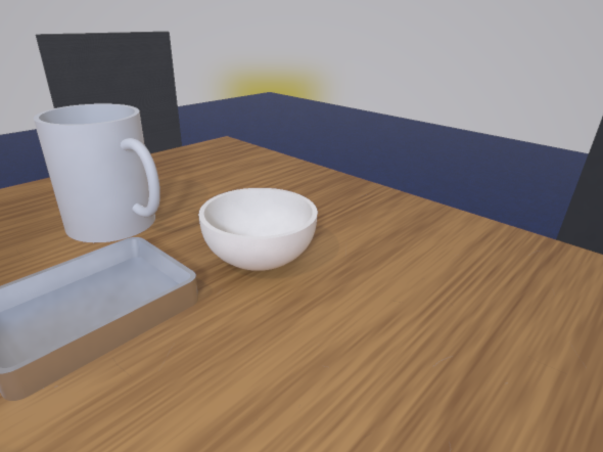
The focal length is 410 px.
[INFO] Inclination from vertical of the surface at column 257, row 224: 40°
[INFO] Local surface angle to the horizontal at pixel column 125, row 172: 90°
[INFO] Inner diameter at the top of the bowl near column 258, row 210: 9.5 centimeters
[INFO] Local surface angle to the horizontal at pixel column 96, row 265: 89°
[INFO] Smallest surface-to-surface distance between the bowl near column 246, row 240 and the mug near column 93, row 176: 4.6 centimeters
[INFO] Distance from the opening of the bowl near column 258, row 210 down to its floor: 4.3 centimeters
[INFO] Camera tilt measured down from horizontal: 27°
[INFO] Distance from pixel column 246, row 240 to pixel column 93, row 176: 16.6 centimeters
